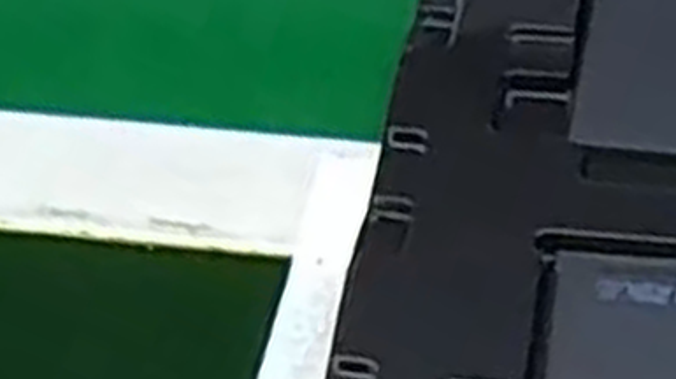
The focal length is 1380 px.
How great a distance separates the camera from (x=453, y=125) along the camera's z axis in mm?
399

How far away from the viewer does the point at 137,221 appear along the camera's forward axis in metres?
0.403

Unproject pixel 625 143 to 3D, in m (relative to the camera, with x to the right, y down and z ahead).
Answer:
(0.082, -0.013, 0.385)

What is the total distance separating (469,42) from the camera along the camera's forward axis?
0.418 m

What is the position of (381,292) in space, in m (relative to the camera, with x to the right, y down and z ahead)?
(0.012, 0.027, 0.366)

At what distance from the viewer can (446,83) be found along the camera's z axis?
1.349 ft

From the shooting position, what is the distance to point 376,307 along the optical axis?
363mm

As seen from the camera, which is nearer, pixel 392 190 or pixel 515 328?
pixel 515 328

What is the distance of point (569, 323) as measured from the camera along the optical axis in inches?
13.76

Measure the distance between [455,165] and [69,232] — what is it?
11.3cm

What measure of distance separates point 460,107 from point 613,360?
97 mm

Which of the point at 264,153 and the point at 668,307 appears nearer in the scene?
the point at 668,307

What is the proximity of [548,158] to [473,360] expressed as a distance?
0.226 ft

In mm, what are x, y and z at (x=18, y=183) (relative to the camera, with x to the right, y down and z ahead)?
(-94, -2, 420)

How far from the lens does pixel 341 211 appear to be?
397 millimetres

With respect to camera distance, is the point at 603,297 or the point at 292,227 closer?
the point at 603,297

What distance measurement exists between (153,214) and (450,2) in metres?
0.116

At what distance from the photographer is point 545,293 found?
35.5cm

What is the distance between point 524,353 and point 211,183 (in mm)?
110

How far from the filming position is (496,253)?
14.34 inches
